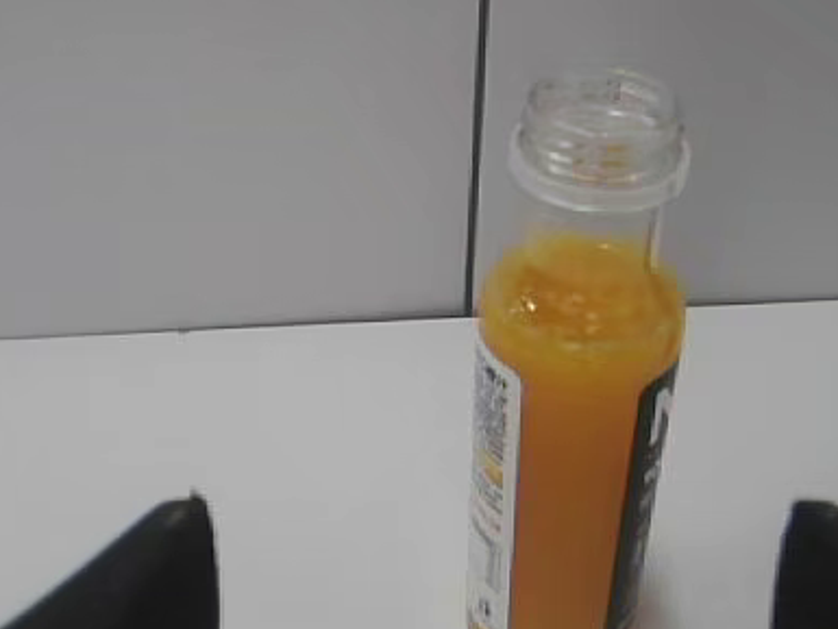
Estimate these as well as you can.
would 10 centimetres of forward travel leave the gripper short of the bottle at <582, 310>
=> Yes
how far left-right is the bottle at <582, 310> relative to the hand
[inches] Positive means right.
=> +0.9
